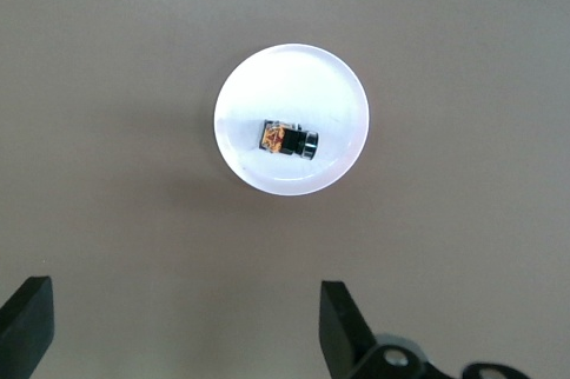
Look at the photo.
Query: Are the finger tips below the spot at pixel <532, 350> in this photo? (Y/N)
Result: N.
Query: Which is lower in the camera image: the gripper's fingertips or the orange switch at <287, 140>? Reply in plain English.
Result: In the camera image, the gripper's fingertips appear lower than the orange switch at <287, 140>.
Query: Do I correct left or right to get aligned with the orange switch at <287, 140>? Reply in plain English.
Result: Right, I think.
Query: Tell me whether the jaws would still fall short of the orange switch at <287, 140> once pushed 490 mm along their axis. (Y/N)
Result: N.
